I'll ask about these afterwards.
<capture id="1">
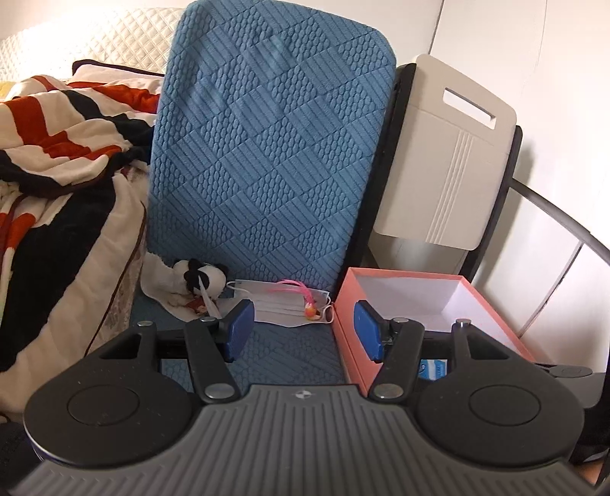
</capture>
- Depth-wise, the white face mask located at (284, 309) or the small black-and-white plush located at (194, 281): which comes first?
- the small black-and-white plush
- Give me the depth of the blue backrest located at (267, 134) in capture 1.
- roughly 40.3 cm
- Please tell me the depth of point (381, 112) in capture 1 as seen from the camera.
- roughly 39.7 cm
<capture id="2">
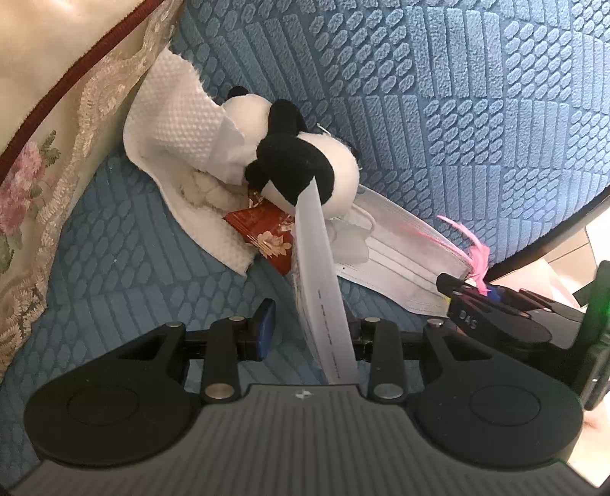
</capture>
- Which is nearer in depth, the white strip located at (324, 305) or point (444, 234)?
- the white strip located at (324, 305)
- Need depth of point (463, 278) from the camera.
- roughly 25.6 cm
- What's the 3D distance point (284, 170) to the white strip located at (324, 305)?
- roughly 6.5 cm
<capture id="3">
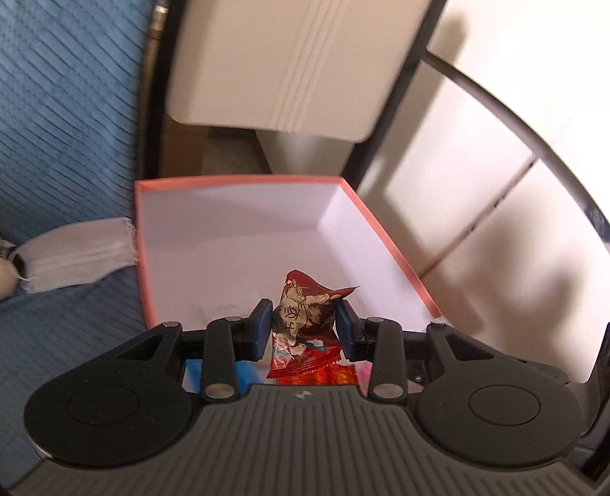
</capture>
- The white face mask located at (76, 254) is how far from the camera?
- roughly 27.6 cm
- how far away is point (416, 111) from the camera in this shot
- roughly 49.3 cm
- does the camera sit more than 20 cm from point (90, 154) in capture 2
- no
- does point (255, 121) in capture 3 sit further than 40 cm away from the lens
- no
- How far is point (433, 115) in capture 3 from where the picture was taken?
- roughly 46.1 cm
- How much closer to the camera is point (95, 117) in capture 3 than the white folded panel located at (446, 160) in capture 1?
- 26.8 cm
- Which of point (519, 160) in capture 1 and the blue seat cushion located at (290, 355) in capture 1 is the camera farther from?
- point (519, 160) in capture 1
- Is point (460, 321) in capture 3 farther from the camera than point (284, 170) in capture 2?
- yes
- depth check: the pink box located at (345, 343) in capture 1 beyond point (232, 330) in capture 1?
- yes
